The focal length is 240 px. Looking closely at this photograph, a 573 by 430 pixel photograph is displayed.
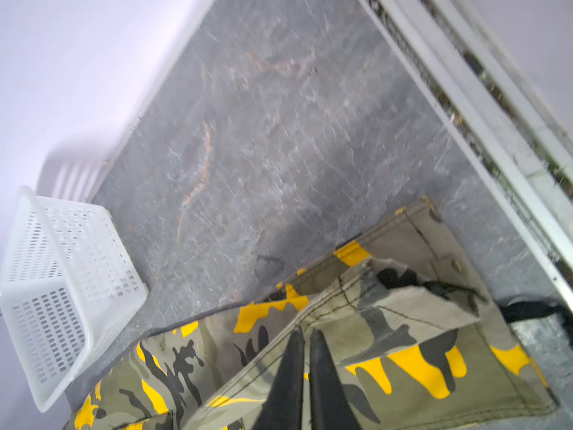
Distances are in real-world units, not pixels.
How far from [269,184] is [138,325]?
404 millimetres

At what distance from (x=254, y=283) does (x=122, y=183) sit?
314 millimetres

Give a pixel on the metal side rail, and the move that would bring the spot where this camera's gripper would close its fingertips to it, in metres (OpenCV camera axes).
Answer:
[515,178], offset (0.185, -0.076, 0.089)

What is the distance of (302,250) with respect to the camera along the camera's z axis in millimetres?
278

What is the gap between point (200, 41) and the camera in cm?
31.5

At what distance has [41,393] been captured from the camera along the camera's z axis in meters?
0.512

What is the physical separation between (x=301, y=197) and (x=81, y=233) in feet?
1.247

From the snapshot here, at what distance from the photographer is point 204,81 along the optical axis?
1.052 feet

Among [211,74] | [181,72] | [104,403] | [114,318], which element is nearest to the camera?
[211,74]

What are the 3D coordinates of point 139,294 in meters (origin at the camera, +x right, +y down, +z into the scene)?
(-0.247, 0.126, 0.433)

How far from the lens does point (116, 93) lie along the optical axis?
39.2 centimetres

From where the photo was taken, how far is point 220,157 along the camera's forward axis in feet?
1.065

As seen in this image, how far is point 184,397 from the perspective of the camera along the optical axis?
0.427 m

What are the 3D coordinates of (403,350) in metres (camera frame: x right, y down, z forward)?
(0.110, 0.118, 0.221)

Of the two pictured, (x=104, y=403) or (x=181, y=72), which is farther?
(x=104, y=403)

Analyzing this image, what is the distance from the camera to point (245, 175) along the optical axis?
30.6cm

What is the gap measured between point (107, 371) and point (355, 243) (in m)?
0.661

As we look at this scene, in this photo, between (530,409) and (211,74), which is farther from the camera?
(211,74)
